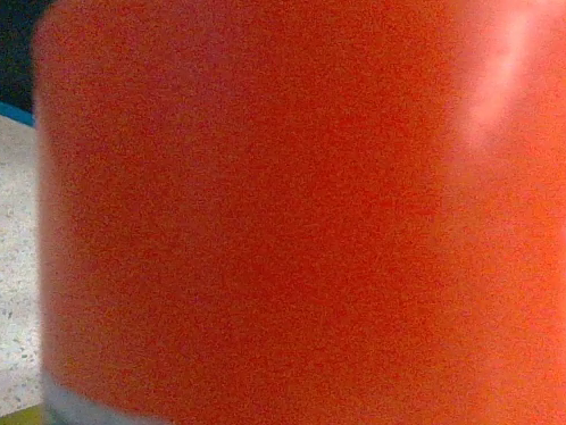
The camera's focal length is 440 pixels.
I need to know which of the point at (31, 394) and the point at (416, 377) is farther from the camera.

Probably the point at (31, 394).

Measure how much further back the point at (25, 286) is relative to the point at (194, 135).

It's 0.320 m farther away.

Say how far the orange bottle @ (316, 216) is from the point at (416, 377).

Somewhere around 0.021 m.

